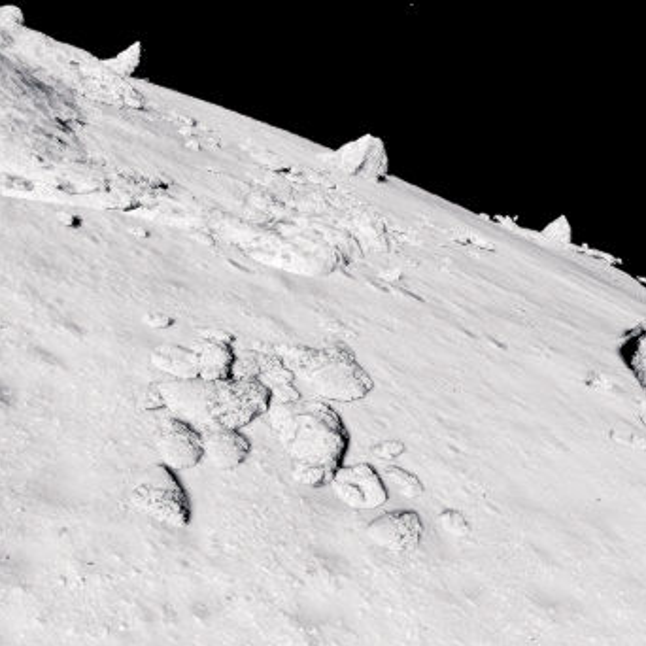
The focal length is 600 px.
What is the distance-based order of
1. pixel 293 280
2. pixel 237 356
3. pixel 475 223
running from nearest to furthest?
pixel 237 356 < pixel 293 280 < pixel 475 223

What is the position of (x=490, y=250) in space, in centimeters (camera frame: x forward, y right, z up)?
(2921, 797, 328)

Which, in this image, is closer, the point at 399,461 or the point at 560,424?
the point at 399,461

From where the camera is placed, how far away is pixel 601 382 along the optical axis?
17357 mm

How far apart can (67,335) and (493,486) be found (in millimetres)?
8569

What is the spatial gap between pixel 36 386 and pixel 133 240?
6.68 metres

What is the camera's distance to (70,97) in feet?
87.5

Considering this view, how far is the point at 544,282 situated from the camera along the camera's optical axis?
27722 mm

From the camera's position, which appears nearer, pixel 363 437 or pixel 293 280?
pixel 363 437

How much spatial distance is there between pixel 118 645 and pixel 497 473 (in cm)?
807

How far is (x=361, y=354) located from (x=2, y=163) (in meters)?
10.3

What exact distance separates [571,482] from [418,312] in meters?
7.09

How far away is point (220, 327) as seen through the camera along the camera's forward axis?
1326 cm

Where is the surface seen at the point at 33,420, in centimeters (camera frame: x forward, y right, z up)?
(899, -434, -150)

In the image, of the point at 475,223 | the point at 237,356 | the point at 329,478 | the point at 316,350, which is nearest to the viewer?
the point at 329,478

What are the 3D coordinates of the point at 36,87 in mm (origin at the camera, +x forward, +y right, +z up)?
(23234, -10364, 8356)

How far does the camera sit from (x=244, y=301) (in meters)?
14.8

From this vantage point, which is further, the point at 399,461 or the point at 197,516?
the point at 399,461

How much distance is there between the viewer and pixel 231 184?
77.2 feet

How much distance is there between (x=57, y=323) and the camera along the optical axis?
11.3 m

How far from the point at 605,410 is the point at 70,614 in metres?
14.5

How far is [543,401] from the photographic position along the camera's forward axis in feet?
51.1

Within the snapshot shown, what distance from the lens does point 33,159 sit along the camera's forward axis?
55.5 ft
